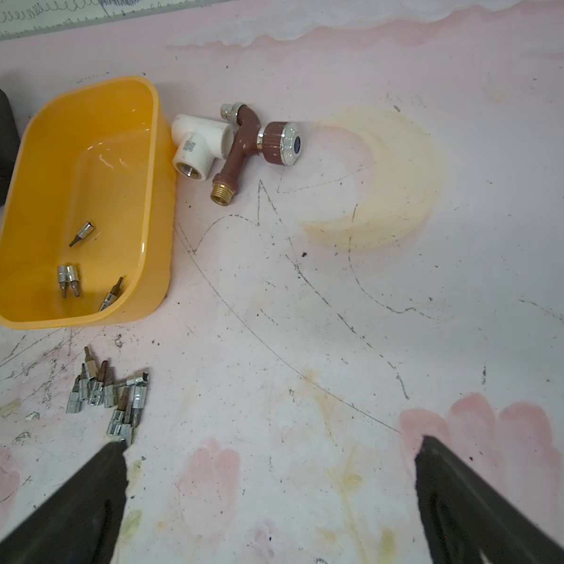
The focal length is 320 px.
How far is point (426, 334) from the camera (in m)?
0.256
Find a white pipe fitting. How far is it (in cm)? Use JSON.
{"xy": [204, 137], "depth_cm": 32.7}
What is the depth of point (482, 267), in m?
0.261
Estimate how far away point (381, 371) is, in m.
0.256
